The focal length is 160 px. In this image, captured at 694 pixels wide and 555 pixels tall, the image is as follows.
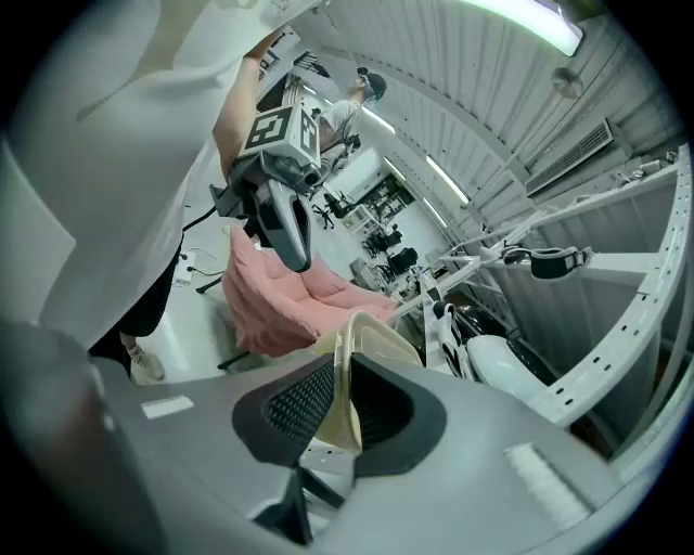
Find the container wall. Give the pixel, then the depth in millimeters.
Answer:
[343,356], 111 millimeters

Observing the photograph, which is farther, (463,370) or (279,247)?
(463,370)

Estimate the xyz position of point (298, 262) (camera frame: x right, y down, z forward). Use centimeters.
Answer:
(-5.1, -1.1, 17.3)

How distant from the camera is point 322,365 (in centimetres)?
9.2

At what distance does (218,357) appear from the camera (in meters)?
0.728

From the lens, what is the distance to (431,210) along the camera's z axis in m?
4.052

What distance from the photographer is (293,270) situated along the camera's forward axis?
179mm

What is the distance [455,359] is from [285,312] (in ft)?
1.439

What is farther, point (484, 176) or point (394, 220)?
point (394, 220)

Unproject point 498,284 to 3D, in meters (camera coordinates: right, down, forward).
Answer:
(0.915, 0.072, 0.774)

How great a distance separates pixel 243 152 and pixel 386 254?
4562 millimetres

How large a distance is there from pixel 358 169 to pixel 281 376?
202.40 inches

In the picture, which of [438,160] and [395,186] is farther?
[395,186]

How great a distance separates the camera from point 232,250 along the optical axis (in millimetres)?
598

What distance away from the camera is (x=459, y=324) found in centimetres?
58.7

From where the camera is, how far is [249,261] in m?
0.593

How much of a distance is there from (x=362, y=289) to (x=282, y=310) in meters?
0.587

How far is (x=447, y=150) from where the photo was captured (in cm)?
226.8
